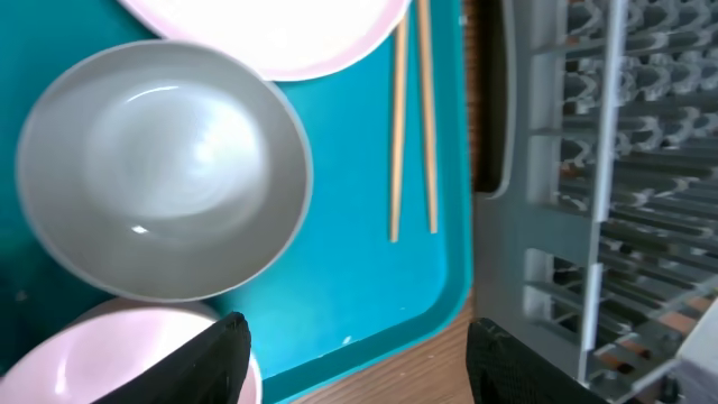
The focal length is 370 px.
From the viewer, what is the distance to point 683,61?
1.222 feet

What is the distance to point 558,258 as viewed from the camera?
0.264m

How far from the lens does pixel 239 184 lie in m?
0.221

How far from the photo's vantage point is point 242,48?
0.206m

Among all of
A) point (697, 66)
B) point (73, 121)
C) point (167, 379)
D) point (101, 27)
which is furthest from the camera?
point (697, 66)

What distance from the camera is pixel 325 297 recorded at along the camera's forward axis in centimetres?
26.8

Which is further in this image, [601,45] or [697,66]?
[697,66]

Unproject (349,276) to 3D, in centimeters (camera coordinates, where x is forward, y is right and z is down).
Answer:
(27.2, -0.9, 5.4)

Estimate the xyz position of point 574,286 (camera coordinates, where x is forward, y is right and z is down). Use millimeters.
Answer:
(251, 148, 58)

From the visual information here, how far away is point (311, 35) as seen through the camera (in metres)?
0.220

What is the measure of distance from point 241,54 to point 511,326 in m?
0.289

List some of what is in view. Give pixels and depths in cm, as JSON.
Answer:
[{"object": "grey bowl", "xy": [163, 168], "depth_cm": 20.1}]

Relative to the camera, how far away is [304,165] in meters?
0.196

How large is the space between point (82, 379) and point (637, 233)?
0.466m

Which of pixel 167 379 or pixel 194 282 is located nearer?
pixel 167 379

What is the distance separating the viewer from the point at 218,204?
0.219 meters

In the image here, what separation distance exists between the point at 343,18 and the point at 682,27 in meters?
0.348

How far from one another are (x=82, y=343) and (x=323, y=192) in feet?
0.499
